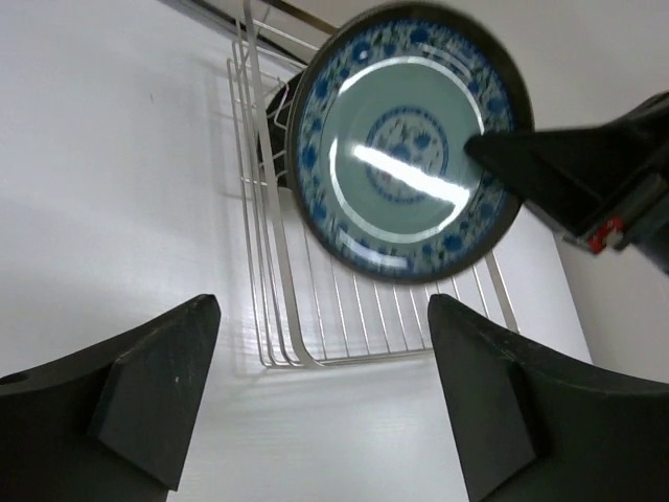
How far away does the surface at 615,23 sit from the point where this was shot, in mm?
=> 602 millimeters
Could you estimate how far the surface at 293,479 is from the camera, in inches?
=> 14.3 inches
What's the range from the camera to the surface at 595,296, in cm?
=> 89.1 centimeters
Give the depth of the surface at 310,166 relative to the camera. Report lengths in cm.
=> 22.1 centimeters
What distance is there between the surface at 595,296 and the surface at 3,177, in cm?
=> 101.9 centimeters
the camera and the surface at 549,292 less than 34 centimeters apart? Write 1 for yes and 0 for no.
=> 0
